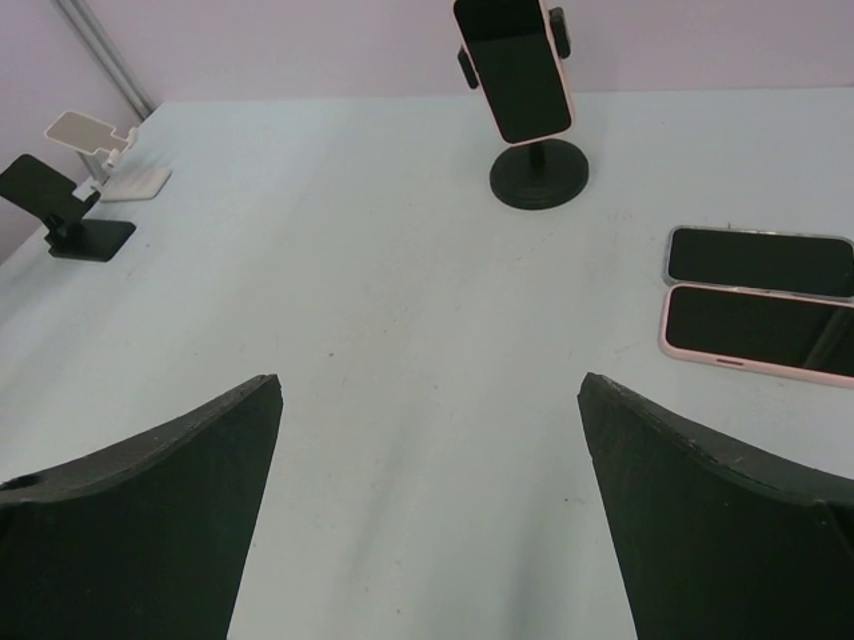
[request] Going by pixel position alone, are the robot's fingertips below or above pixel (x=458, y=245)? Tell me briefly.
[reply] The robot's fingertips appear below pixel (x=458, y=245) in the image.
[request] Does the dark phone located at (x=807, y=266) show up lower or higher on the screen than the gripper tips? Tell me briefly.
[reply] In the image, the dark phone located at (x=807, y=266) appears higher than the gripper tips.
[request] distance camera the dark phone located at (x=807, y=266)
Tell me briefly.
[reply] 0.447 m, roughly.
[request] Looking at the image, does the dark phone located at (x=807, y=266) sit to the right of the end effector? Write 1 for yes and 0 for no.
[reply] 1
